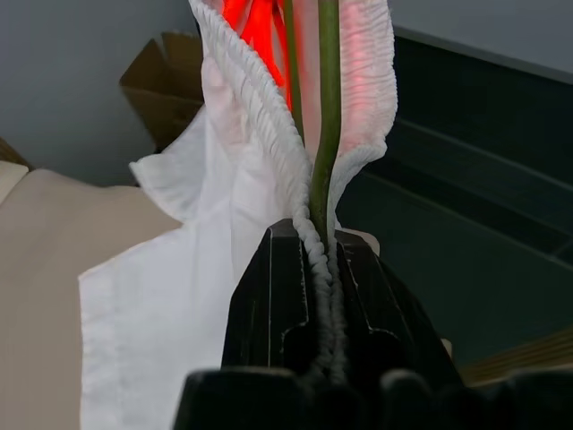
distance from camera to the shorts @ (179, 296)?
33.0 centimetres
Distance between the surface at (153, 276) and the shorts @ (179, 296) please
4.8 centimetres
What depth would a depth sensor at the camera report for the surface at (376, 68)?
12.0 centimetres
